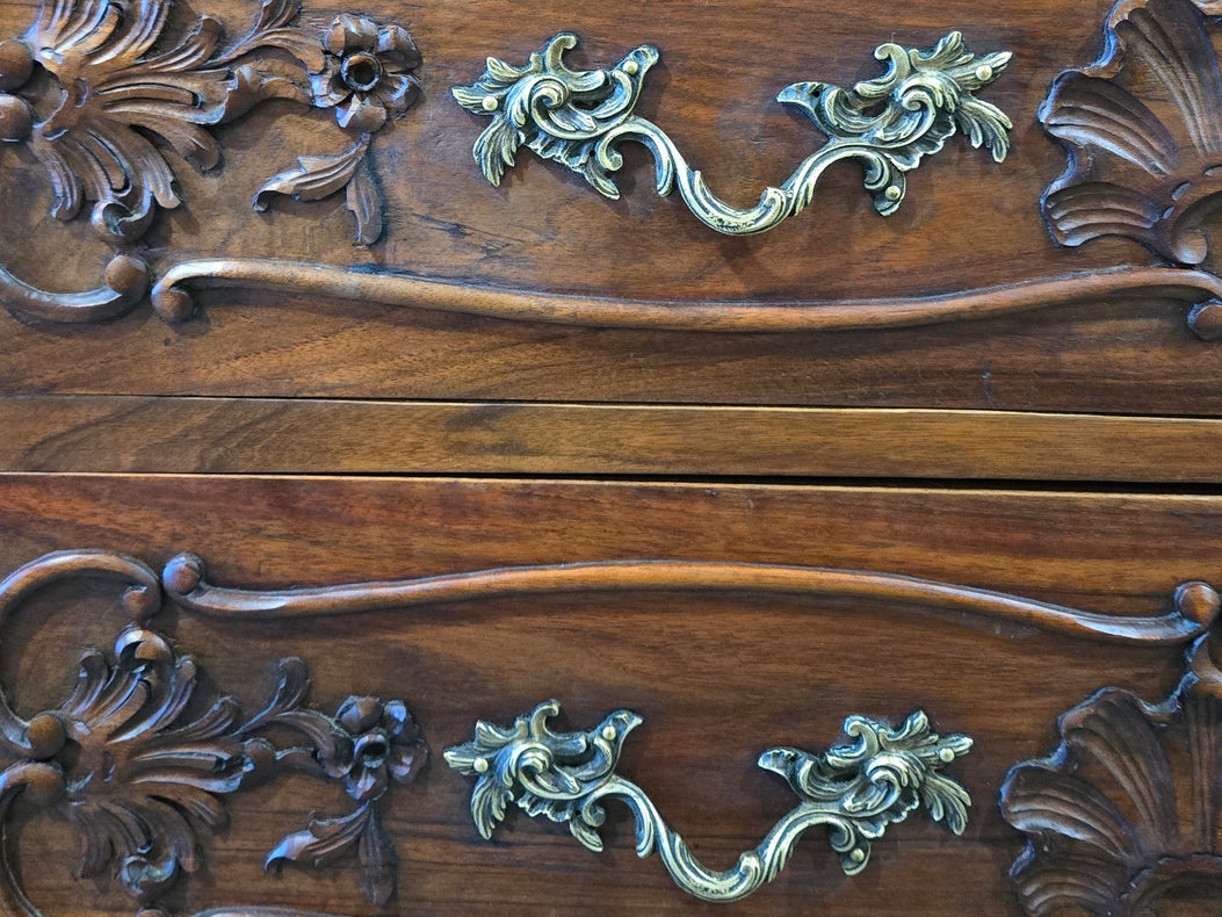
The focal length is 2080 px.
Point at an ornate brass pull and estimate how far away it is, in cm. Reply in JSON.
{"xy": [843, 115], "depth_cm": 63.1}
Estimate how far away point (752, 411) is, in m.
0.65
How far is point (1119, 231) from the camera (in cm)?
63.4
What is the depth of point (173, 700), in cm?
66.7
